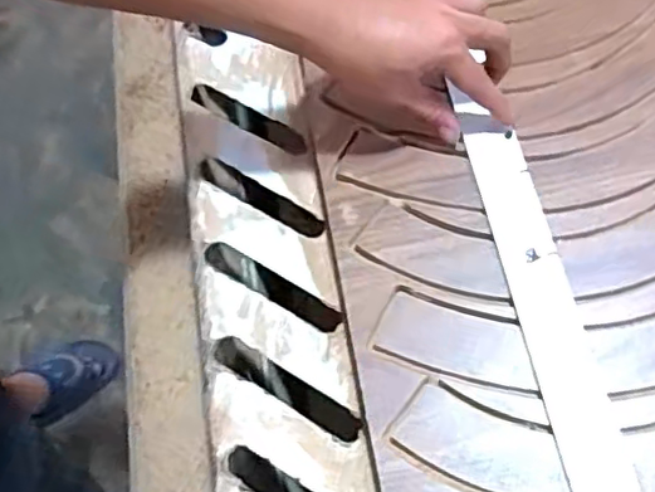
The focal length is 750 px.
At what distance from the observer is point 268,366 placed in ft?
1.840

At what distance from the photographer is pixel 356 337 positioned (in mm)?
534

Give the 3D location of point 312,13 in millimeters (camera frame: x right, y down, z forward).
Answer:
(-7, -155, 493)

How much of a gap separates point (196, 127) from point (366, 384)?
0.940ft

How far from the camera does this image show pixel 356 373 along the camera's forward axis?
523 mm

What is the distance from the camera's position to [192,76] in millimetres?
685

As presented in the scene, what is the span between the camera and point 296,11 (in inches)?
19.29

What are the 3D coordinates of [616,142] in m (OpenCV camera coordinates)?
(0.235, -0.083, 0.568)

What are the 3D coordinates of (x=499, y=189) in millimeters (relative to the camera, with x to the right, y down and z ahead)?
(135, -44, 560)

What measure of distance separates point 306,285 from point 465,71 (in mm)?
202

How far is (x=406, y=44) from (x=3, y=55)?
5.215 ft

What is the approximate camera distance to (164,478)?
0.652m

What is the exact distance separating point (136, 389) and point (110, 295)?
958mm

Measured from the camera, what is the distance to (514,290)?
0.526m

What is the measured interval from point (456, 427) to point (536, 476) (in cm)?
5.9

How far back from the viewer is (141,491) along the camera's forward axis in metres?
0.663

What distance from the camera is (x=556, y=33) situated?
2.045 ft
